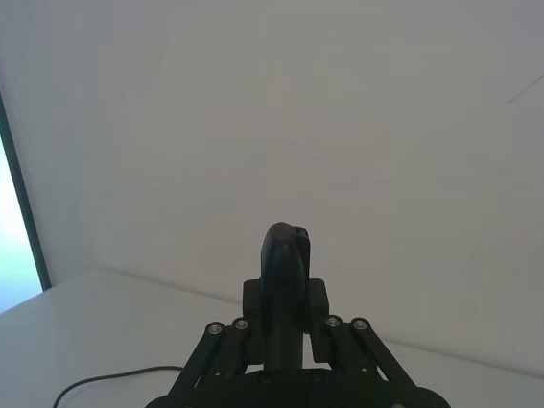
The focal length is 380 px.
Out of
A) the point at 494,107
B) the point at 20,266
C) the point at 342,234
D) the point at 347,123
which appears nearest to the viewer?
the point at 494,107

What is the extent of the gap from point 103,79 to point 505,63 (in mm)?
605

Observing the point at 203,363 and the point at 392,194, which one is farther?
the point at 392,194

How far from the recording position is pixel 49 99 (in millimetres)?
739

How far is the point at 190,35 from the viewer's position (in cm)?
56.1

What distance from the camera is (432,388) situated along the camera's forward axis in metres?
0.474

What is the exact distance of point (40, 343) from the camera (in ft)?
1.957

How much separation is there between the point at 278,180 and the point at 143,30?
0.317m

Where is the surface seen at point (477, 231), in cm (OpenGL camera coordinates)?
(25.8, -3.5, -47.6)

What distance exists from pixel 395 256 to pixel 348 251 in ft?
0.221

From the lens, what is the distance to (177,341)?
0.588 m

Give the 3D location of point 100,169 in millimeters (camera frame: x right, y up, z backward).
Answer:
(-339, 68, -741)

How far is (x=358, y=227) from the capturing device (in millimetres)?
544

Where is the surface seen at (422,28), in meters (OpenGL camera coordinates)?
(0.171, 0.199, -0.433)

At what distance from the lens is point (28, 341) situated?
1.980 feet

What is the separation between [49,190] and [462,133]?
821mm

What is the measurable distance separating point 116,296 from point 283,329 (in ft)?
2.172

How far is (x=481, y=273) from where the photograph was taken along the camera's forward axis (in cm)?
49.0

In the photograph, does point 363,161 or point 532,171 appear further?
point 363,161

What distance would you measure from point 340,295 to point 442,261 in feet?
0.536

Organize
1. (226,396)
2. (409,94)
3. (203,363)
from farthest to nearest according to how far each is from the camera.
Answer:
(409,94)
(203,363)
(226,396)

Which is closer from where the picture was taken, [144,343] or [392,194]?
[392,194]

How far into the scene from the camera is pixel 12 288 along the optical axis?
3.227 ft
